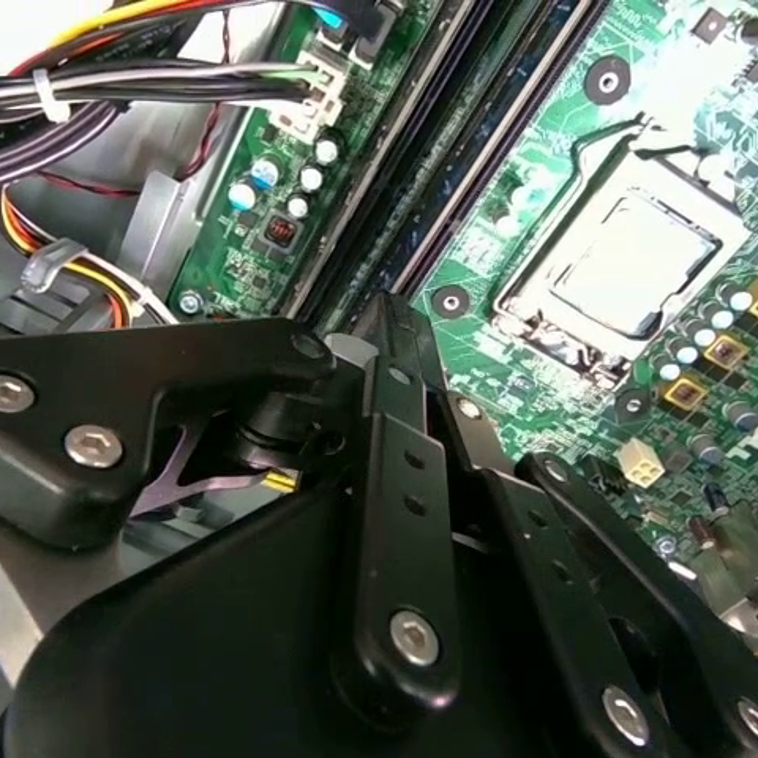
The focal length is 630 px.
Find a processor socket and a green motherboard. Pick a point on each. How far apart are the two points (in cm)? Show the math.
Processor socket: pixel (635, 237), depth ~ 18.1 cm
Green motherboard: pixel (638, 296), depth ~ 19.0 cm
Offset across the image ~ 1.7 cm
Depth offset = 19.0 - 18.1 = 0.9 cm
Straight-line distance = sqrt(offset across the image**2 + depth offset**2) = sqrt(1.7**2 + 0.9**2) = 1.9 cm
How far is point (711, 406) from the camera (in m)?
0.215
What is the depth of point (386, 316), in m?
0.152
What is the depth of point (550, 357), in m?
0.206
